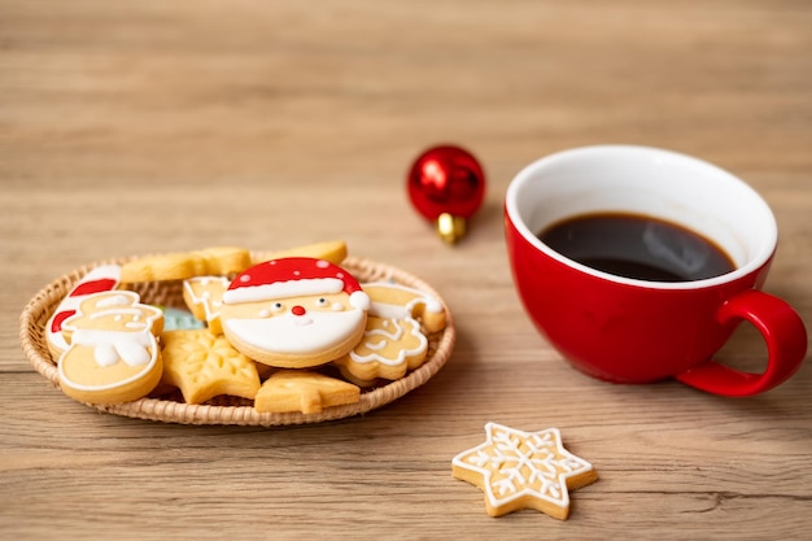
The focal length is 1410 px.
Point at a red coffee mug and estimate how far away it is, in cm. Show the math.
Position in the image: (645, 306)
Edges: (510, 187), (800, 361)
Apparent span = sqrt((800 - 510)**2 + (361 - 187)**2) = 338 px
Real span ~ 14.1 cm
Depth = focal length * real span / apparent span = 1410 * 14.1 / 338 = 58.8 cm
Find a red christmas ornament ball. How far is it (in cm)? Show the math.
Position in the image: (446, 183)
Edges: (407, 180), (484, 184)
Apparent span = sqrt((484 - 407)**2 + (184 - 180)**2) = 77 px
Real span ~ 3.9 cm
Depth = focal length * real span / apparent span = 1410 * 3.9 / 77 = 71.4 cm
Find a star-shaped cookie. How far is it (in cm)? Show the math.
Position in the image: (523, 471)
Edges: (452, 461), (596, 480)
Apparent span = sqrt((596 - 452)**2 + (480 - 461)**2) = 145 px
Real span ~ 5.7 cm
Depth = focal length * real span / apparent span = 1410 * 5.7 / 145 = 55.4 cm
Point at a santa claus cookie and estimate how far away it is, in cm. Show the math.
Position in the image: (295, 312)
Edges: (221, 314), (366, 310)
Apparent span = sqrt((366 - 221)**2 + (314 - 310)**2) = 145 px
Real span ~ 5.8 cm
Depth = focal length * real span / apparent span = 1410 * 5.8 / 145 = 56.4 cm
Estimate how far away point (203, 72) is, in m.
0.886
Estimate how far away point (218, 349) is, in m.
0.568
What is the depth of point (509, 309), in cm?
66.1
